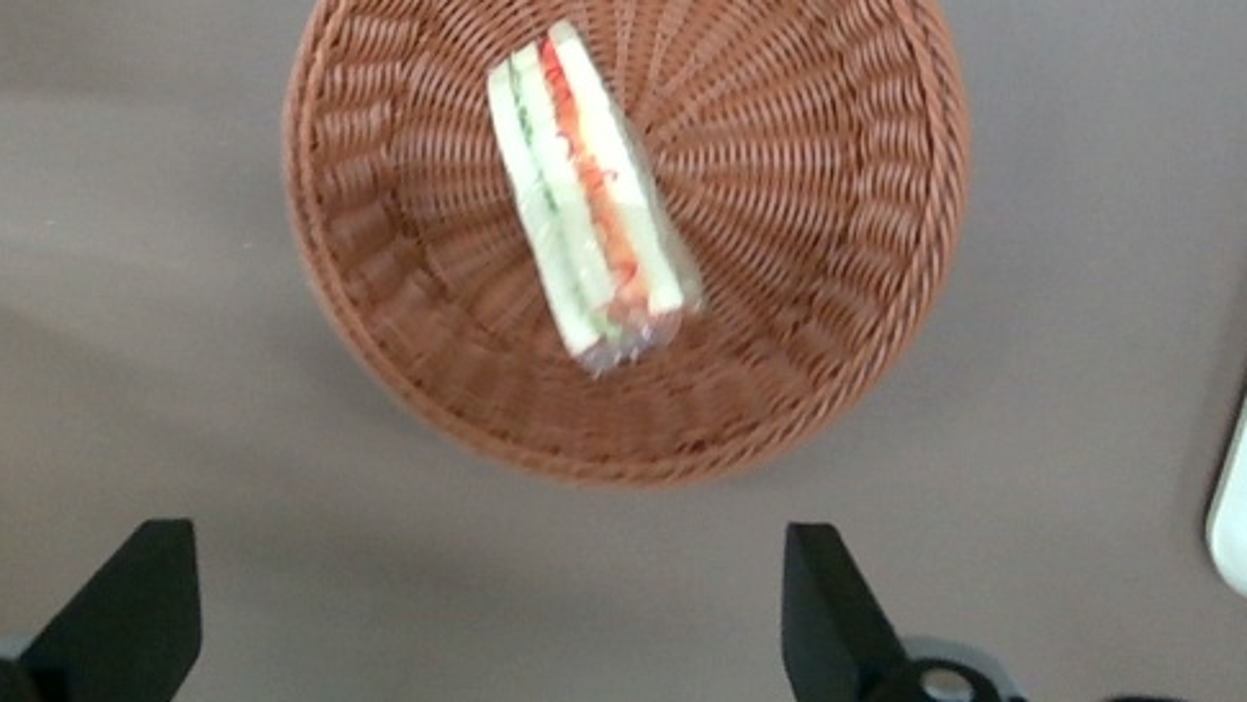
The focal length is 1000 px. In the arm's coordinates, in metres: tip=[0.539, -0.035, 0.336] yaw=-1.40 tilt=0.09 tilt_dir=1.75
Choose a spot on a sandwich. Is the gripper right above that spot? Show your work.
Sandwich: at (587, 204)
Going straight down, the gripper lands at: (588, 258)
Gap right in the image ≈ -0.002 m
Gap up in the image ≈ 0.019 m
Image right, in the arm's axes = (cos(yaw), sin(yaw)) = (cos(-1.40), sin(-1.40)) = (0.170, -0.985)
Image up, in the arm's axes = (-sin(yaw), cos(yaw)) = (0.985, 0.170)
Move = gap right · image right + gap up · image up = -0.002 · (0.170, -0.985) + 0.019 · (0.985, 0.170) = (0.018, 0.005) m
New position = tip + move = (0.539, -0.035) + (0.018, 0.005) = (0.557, -0.030) m
Distance to move = √(0.018² + 0.005²) = 0.019 m
Lined up (within 0.02 m)? 0.019 < 0.02, so yes
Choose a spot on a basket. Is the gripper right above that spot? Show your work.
Basket: at (824, 24)
Going straight down, the gripper lands at: (588, 258)
Gap right in the image ≈ 0.101 m
Gap up in the image ≈ 0.088 m
Image right, in the arm's axes = (cos(yaw), sin(yaw)) = (cos(-1.40), sin(-1.40)) = (0.170, -0.985)
Image up, in the arm's axes = (-sin(yaw), cos(yaw)) = (0.985, 0.170)
Move = gap right · image right + gap up · image up = 0.101 · (0.170, -0.985) + 0.088 · (0.985, 0.170) = (0.104, -0.085) m
New position = tip + move = (0.539, -0.035) + (0.104, -0.085) = (0.643, -0.120) m
Distance to move = √(0.104² + (-0.085)²) = 0.134 m
Lined up (within 0.02 m)? 0.134 ≥ 0.02, so no
